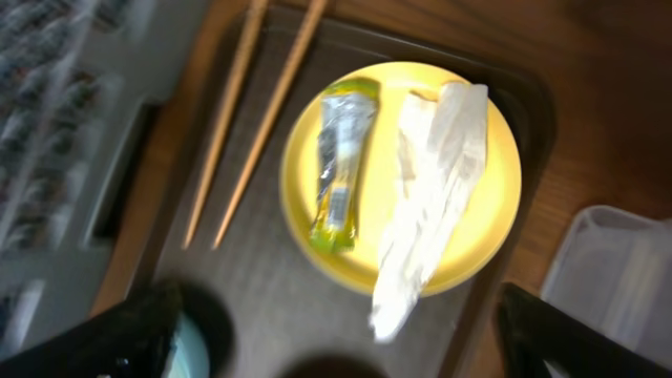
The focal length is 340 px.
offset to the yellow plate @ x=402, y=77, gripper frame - 0.055 meters right / 0.038 meters up / 0.219 meters forward
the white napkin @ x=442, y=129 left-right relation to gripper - right
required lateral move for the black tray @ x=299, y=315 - left
